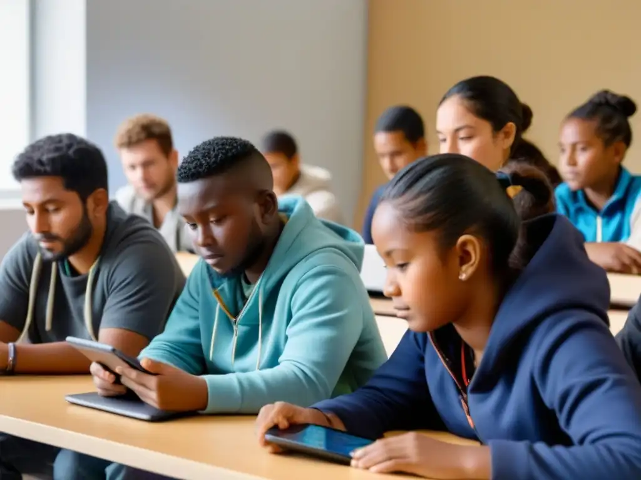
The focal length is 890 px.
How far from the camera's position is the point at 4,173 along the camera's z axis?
13.4 feet

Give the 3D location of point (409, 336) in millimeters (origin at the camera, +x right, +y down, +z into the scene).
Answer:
(151, 164, 1515)

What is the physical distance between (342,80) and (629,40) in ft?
5.77

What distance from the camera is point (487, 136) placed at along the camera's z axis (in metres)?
2.50

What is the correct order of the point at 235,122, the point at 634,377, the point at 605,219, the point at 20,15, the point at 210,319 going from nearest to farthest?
the point at 634,377 < the point at 210,319 < the point at 605,219 < the point at 20,15 < the point at 235,122

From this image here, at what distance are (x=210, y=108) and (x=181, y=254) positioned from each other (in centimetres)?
154

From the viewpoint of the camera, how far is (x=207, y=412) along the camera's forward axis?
57.9 inches

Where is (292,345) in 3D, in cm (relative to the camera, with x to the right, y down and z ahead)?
(-5, 19, 158)

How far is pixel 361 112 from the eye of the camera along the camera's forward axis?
596 centimetres

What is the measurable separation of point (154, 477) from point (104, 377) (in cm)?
23

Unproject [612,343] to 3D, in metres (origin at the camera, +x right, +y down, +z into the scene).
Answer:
(0.38, 0.13, 1.16)

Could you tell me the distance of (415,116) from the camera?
416 centimetres

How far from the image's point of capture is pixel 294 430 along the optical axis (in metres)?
1.27

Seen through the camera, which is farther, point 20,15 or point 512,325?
point 20,15

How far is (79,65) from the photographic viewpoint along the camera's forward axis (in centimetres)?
407

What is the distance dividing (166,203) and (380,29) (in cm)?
276

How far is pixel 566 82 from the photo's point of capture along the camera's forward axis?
529 cm

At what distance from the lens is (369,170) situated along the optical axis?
599cm

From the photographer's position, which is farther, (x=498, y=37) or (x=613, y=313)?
(x=498, y=37)

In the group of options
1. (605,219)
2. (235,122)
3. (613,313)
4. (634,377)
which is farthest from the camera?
(235,122)

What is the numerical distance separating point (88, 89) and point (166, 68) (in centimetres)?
54

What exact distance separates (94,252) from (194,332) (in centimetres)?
41

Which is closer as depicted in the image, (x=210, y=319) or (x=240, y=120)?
(x=210, y=319)
